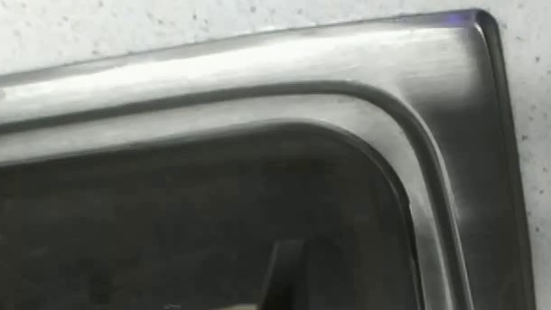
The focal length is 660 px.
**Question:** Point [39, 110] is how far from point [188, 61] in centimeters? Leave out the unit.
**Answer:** 6.5

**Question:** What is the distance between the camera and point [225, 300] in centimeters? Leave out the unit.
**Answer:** 46.6

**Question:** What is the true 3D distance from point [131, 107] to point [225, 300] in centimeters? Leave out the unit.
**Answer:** 22.4

